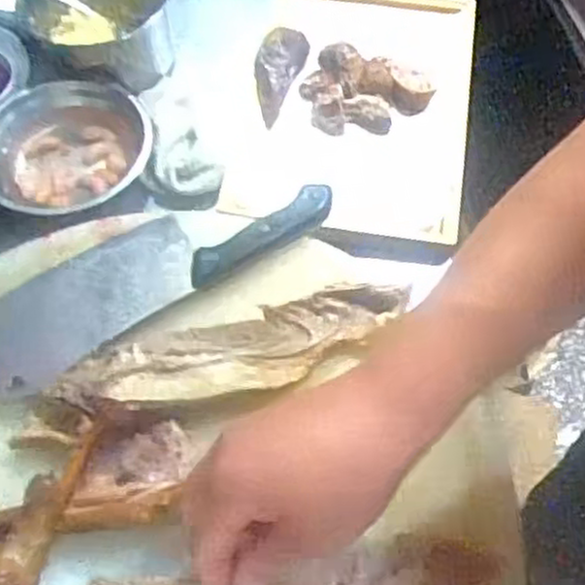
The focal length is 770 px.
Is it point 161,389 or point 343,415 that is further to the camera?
point 161,389

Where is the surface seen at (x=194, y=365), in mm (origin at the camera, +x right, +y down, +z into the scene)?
(-65, 48, 514)

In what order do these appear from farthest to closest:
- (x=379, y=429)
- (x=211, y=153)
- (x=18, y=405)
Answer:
1. (x=211, y=153)
2. (x=18, y=405)
3. (x=379, y=429)

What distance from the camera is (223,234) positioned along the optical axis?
1.935 ft

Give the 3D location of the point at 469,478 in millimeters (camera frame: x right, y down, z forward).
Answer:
(113, 119, 499)

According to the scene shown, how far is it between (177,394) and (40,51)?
1.395 feet

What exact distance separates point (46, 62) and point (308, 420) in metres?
0.520

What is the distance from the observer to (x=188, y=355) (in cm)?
52.1

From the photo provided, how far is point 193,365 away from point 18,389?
0.120m

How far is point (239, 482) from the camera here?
388 millimetres

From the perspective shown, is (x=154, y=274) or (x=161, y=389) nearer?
(x=161, y=389)

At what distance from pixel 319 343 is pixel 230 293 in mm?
73

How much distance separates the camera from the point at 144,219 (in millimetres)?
596

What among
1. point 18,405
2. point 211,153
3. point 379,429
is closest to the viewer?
point 379,429

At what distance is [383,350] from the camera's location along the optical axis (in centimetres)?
40.3

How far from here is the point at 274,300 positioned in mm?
537

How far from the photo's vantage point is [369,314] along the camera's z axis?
1.753 ft

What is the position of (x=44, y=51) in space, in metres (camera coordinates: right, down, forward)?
(-0.242, -0.235, 0.744)

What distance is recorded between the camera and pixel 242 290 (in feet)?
1.786

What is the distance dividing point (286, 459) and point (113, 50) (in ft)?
1.704

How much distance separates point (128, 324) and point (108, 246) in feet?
0.245

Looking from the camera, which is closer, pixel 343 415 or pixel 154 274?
pixel 343 415

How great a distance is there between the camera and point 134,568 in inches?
18.75
